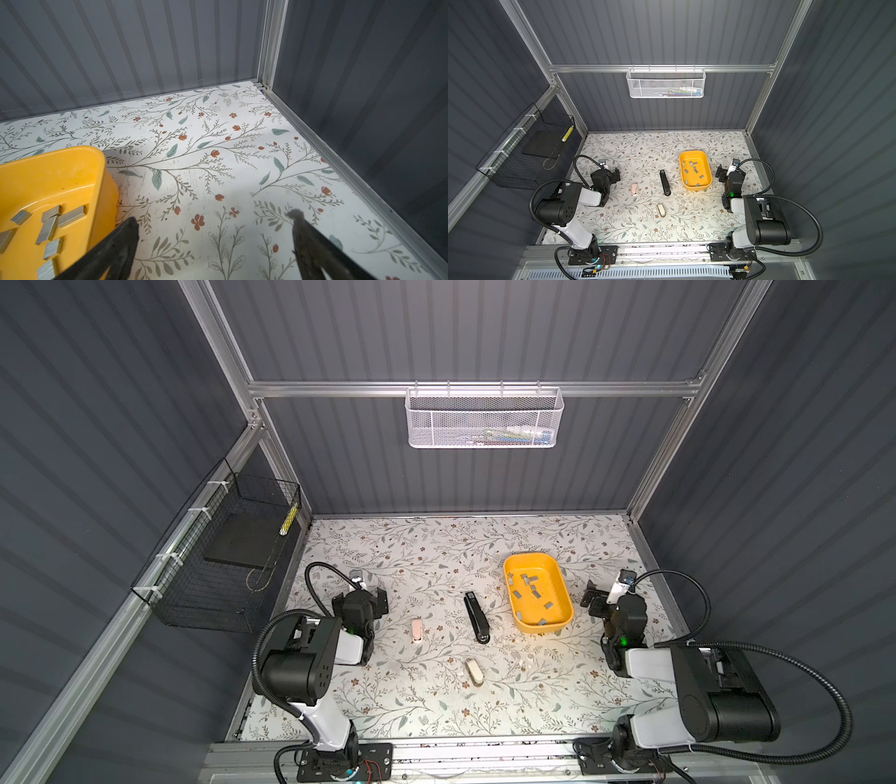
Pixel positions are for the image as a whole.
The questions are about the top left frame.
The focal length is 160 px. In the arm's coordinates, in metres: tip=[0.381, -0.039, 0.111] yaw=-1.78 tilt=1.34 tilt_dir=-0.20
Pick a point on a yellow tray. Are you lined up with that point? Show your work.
Yellow tray: at (60, 170)
Where the gripper would land if it went straight down: (217, 270)
Error right in the image ~ -0.204 m
Error up in the image ~ 0.096 m
Image right, in the arm's axes = (cos(yaw), sin(yaw)) = (cos(-1.78), sin(-1.78)) = (-0.208, -0.978)
Image up, in the arm's axes = (-sin(yaw), cos(yaw)) = (0.978, -0.208)
Move = error right * image right + error up * image up = -0.204 * (-0.208, -0.978) + 0.096 * (0.978, -0.208) = (0.136, 0.180) m
New position = tip + move = (0.381, -0.039) + (0.136, 0.180) = (0.517, 0.141) m
Distance to move = sqrt(0.136**2 + 0.180**2) = 0.226 m
Lined up (within 0.02 m)? 0.226 >= 0.02, so no
